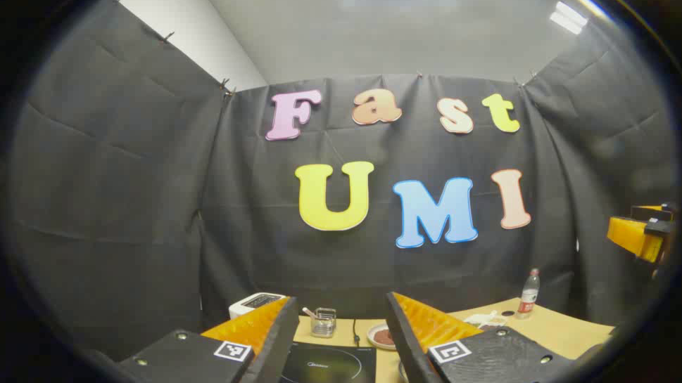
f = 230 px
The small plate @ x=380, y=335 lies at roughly 658mm from the camera.
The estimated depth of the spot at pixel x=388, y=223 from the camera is 960mm.
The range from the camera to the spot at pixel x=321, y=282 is 926mm.
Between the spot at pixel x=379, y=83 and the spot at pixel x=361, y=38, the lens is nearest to the spot at pixel x=379, y=83.
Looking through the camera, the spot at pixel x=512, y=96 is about 1060mm away.
